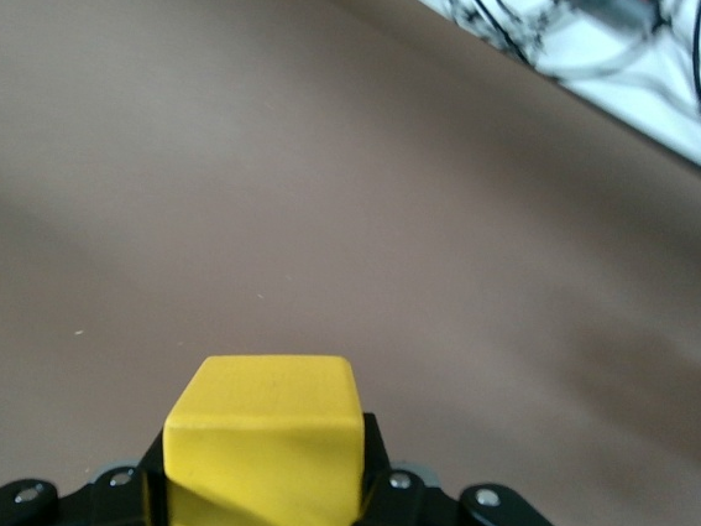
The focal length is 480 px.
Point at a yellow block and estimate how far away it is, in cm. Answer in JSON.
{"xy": [262, 436], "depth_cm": 11.9}
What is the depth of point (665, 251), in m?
0.469
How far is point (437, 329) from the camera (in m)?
0.481
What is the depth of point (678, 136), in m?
0.451
